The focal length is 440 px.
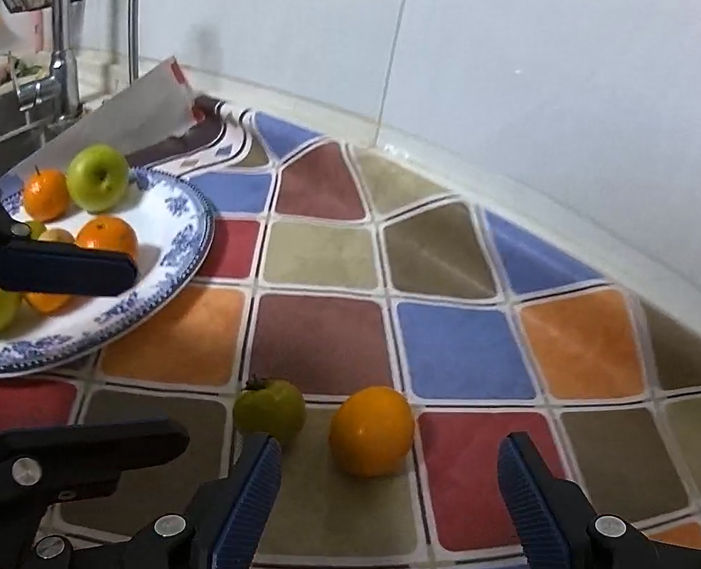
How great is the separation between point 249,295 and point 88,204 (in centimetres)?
15.3

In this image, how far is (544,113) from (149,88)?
337 mm

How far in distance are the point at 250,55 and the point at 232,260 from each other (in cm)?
23.0

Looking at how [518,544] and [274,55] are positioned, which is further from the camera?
[274,55]

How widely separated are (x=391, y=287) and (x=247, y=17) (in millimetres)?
296

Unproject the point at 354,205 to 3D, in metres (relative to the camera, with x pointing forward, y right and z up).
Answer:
(0.315, 0.002, 0.057)

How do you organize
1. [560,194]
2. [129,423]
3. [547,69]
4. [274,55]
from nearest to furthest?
[129,423] < [547,69] < [560,194] < [274,55]

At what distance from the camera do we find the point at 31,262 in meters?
0.120

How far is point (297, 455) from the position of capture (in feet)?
0.556

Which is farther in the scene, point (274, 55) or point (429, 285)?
point (274, 55)

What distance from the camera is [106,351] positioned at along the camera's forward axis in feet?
0.643

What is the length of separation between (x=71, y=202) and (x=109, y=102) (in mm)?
106

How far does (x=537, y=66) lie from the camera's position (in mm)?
222

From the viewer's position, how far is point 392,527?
14.9 centimetres

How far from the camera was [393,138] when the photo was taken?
12.33 inches

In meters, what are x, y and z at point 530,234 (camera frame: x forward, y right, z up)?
(0.248, 0.108, 0.032)

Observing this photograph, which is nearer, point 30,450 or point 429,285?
point 30,450

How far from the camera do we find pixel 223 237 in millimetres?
280

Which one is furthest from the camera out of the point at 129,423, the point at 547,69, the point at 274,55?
the point at 274,55

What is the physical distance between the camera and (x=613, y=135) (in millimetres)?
210

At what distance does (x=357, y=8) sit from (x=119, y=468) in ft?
1.044

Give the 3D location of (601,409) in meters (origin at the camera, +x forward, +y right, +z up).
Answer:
(0.203, 0.136, -0.066)

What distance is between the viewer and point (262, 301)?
0.238 meters
